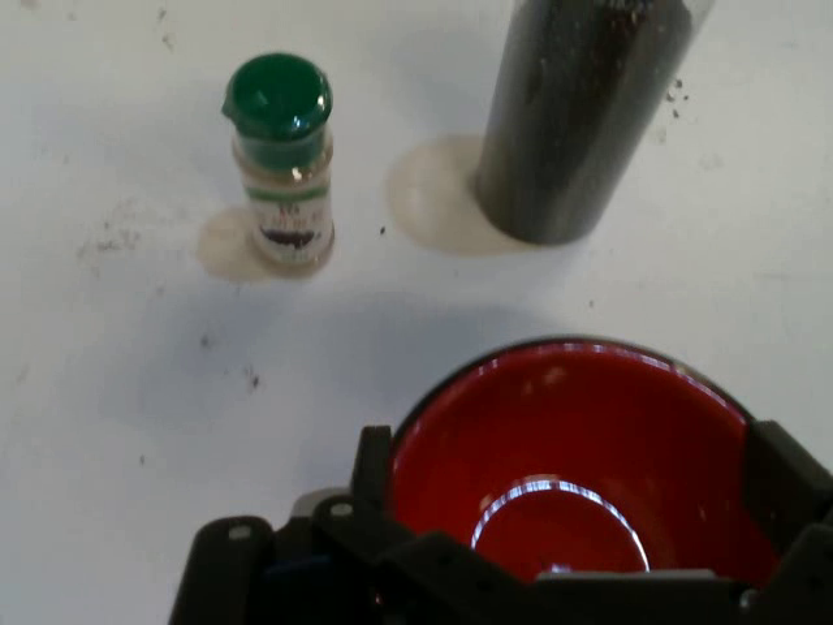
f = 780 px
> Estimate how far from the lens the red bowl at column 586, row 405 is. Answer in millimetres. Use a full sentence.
The red bowl at column 586, row 405 sits 306 mm from the camera.
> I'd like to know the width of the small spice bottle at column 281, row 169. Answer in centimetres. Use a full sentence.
In reality, the small spice bottle at column 281, row 169 is 3.6 cm wide.
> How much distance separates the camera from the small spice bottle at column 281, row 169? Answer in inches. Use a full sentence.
The z-distance from the camera to the small spice bottle at column 281, row 169 is 11.5 in.
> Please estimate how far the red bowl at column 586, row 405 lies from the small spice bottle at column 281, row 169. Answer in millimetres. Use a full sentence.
The segment joining the red bowl at column 586, row 405 and the small spice bottle at column 281, row 169 has a length of 147 mm.
